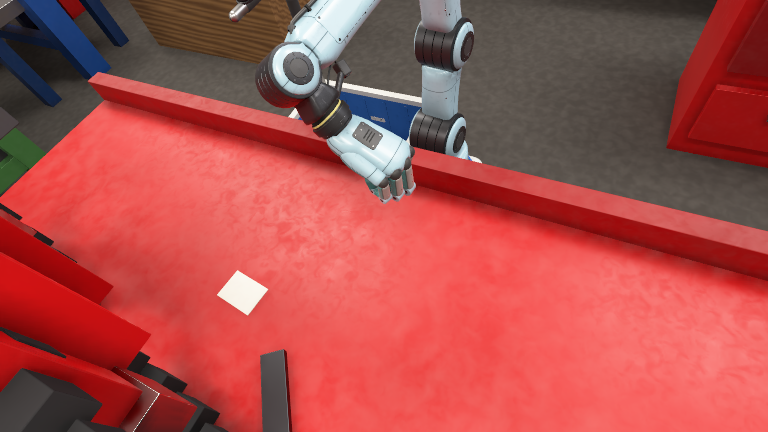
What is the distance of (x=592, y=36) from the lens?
2.52 m

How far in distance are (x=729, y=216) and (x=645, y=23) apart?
1.35 metres

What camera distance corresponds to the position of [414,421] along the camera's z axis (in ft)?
2.49

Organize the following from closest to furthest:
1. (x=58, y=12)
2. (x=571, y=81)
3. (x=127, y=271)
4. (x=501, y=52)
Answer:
(x=127, y=271), (x=571, y=81), (x=501, y=52), (x=58, y=12)

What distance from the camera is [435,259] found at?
0.93 m

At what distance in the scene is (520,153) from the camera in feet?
7.01

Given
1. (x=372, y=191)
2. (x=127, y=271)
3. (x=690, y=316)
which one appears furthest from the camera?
(x=127, y=271)

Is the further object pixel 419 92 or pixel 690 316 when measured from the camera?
pixel 419 92

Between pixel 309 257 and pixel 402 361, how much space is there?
32.1cm

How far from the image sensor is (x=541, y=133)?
218.4 centimetres

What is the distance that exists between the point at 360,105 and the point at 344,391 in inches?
43.76

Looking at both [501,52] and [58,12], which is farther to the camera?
[58,12]

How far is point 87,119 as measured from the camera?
143.5 centimetres

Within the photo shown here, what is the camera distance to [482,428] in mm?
735

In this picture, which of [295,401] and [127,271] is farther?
[127,271]

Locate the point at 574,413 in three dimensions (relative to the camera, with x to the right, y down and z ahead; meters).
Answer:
(0.320, 0.332, 0.724)

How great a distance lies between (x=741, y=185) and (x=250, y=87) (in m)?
2.69

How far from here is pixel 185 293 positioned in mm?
988

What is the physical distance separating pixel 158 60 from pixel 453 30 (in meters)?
3.00

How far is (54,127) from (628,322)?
11.609 feet

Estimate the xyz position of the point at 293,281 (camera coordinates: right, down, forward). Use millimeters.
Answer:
(-201, 146, 957)

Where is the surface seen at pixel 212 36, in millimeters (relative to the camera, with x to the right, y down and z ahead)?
(-1163, -1217, 2920)

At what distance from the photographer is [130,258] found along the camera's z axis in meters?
1.07
